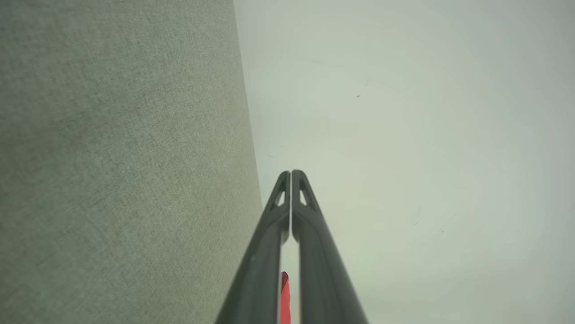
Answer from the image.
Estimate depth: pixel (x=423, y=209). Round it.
56 centimeters

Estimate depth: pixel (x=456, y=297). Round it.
66 centimeters

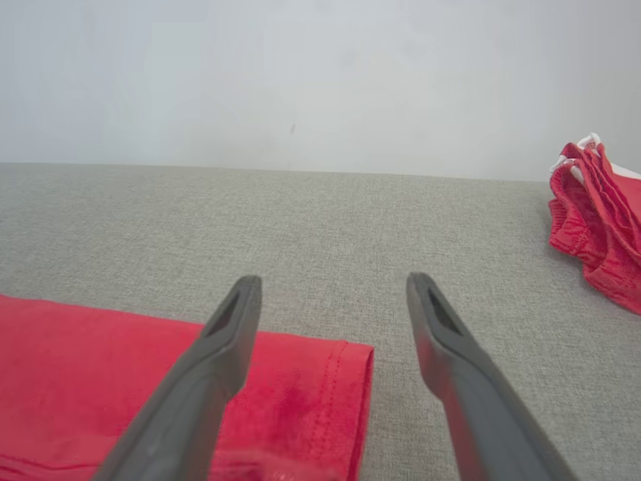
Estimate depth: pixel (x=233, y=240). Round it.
28 centimeters

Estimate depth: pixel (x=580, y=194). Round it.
26 centimeters

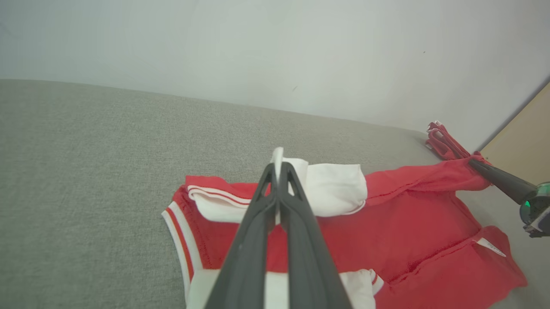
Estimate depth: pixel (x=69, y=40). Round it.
37 centimeters

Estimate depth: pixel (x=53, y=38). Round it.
36 centimeters

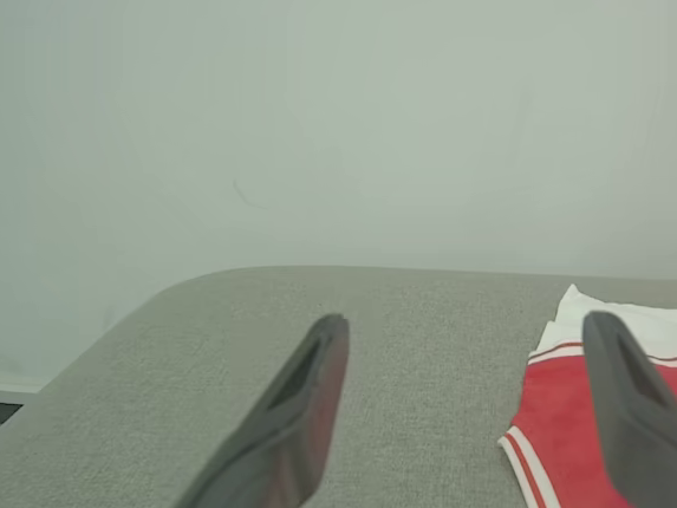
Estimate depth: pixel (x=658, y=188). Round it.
58 centimeters

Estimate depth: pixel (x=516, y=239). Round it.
64 centimeters

